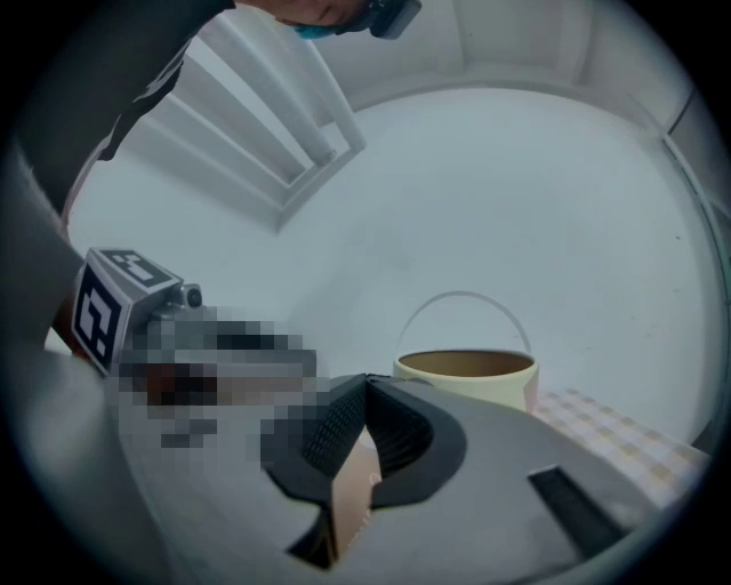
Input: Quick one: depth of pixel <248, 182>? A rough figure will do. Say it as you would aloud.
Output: twenty-eight inches
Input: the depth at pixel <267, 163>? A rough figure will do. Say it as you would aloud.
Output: thirty-two inches
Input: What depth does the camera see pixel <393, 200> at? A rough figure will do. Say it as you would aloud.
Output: twenty-five inches
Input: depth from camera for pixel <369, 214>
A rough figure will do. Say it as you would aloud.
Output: twenty-six inches
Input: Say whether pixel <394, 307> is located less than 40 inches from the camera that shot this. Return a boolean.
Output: true
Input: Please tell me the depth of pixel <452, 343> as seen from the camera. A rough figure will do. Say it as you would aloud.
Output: eighteen inches
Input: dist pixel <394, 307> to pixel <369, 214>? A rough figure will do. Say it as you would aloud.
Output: fifteen inches
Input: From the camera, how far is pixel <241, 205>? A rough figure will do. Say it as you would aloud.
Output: twenty-seven inches
